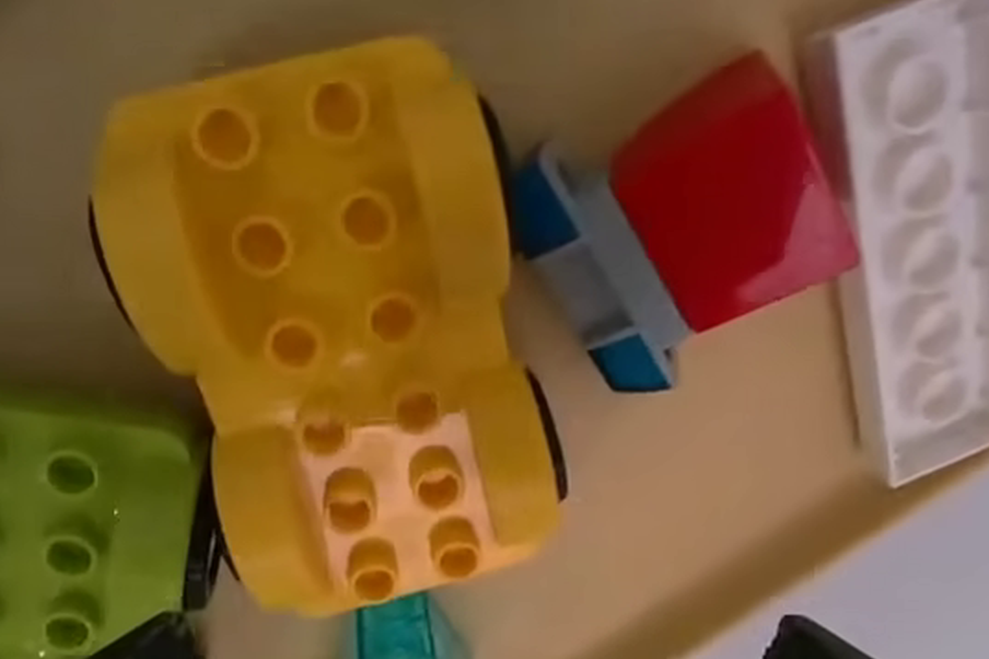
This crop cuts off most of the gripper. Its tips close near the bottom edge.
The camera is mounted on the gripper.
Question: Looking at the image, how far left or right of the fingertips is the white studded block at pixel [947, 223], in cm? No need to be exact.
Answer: Taken left-right from the claw, the white studded block at pixel [947, 223] is located 9 cm right.

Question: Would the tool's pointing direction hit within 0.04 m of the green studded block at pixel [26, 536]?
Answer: no

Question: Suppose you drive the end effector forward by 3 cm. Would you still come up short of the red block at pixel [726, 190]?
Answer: yes

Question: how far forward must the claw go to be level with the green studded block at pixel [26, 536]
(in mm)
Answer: The gripper's remaining advance to be level with the green studded block at pixel [26, 536] is 28 mm.

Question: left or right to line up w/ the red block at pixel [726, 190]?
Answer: With respect to the fingers, the red block at pixel [726, 190] is located on the right.

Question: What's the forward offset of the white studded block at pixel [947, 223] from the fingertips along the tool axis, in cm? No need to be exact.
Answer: Along the tool axis, the white studded block at pixel [947, 223] sits beyond the tool tip by 7 cm.

